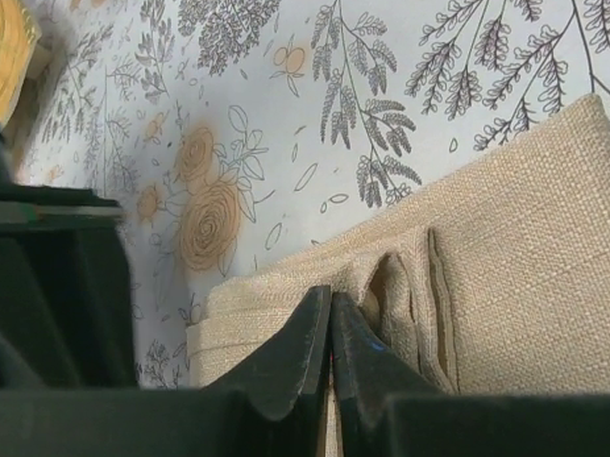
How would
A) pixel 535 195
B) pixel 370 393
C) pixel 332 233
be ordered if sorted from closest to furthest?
pixel 370 393, pixel 535 195, pixel 332 233

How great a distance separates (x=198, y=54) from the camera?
27.0 centimetres

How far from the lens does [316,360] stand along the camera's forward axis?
0.297ft

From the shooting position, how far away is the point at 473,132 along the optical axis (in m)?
0.145

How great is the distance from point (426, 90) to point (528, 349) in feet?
0.284

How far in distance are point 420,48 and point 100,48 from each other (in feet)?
0.922

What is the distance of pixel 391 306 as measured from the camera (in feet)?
0.465

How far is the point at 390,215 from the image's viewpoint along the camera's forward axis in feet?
0.496

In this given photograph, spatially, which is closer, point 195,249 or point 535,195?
point 535,195

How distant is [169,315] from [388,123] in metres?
0.125

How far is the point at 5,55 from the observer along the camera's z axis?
444 mm

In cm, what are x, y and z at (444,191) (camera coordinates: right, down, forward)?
(3.8, -1.0, 14.0)

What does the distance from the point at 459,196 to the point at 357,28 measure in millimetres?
89

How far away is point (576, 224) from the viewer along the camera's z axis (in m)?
0.112

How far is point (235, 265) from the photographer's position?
8.00 inches

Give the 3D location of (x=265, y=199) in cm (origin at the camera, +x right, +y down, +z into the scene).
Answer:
(-1.5, -1.1, 20.2)

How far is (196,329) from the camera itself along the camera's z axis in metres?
0.198

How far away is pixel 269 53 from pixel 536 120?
0.426 ft

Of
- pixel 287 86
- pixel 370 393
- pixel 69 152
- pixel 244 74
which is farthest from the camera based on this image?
pixel 69 152

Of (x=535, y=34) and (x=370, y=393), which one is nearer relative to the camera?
(x=370, y=393)

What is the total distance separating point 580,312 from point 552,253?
1.5cm

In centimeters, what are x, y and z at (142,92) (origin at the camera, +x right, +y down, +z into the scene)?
(-9.3, -7.8, 30.4)

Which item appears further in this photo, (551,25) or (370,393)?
(551,25)
